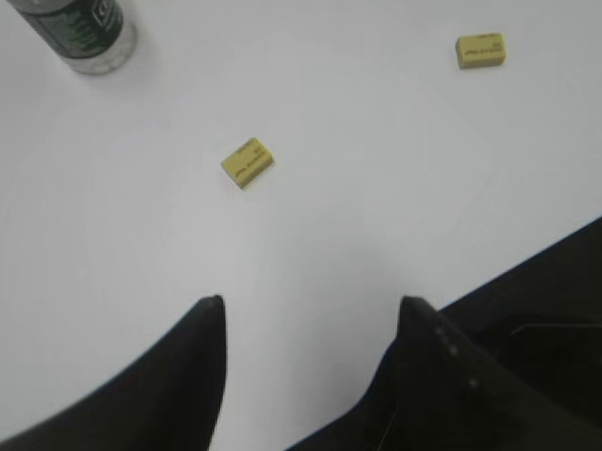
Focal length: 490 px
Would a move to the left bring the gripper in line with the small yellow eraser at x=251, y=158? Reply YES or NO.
YES
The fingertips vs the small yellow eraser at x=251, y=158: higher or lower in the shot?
Lower.
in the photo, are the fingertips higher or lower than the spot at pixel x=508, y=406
Higher.
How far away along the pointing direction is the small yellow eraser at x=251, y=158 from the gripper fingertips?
Roughly 9.3 inches.
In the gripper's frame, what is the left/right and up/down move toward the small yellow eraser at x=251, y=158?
Left 1.5 inches, then down 0.9 inches.
